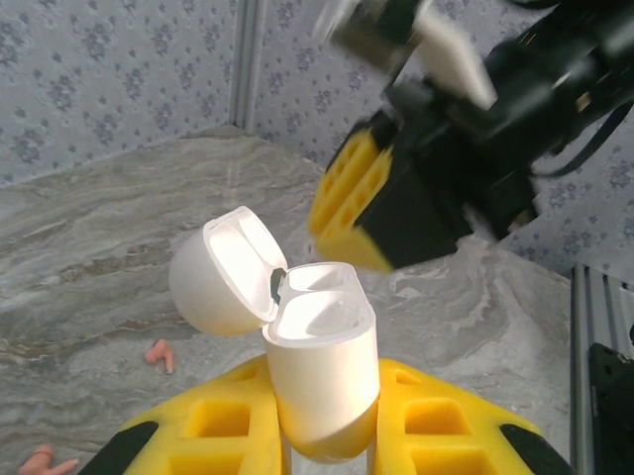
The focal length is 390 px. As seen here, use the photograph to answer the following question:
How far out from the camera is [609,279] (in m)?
0.636

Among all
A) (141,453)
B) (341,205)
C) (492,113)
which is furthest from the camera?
(341,205)

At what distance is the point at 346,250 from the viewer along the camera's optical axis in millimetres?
193

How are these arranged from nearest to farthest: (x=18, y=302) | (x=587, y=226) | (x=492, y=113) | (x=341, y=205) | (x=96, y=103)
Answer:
(x=492, y=113)
(x=341, y=205)
(x=18, y=302)
(x=96, y=103)
(x=587, y=226)

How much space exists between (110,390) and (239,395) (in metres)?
0.308

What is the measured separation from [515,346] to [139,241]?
1.540ft

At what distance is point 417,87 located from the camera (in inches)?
7.82

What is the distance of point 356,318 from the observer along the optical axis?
2.89 inches

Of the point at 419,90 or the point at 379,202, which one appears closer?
the point at 379,202

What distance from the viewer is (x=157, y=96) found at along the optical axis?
675mm

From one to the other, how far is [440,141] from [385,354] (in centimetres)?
29.5

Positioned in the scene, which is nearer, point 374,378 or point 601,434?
point 374,378

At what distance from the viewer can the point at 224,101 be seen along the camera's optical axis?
2.717 feet

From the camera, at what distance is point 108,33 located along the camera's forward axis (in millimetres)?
554

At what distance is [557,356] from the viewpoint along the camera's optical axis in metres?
0.461

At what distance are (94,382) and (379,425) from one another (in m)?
0.335

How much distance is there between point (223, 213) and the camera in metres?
0.557

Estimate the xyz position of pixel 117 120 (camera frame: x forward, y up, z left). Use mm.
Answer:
(626, 192, 332)

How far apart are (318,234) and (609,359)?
451 mm

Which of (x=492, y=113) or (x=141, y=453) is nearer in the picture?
(x=141, y=453)

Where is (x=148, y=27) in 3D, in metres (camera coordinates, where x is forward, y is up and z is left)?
(0.602, 0.331, 0.272)

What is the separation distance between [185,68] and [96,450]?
2.080 feet

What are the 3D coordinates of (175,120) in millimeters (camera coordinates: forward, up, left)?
(733, 224, 277)
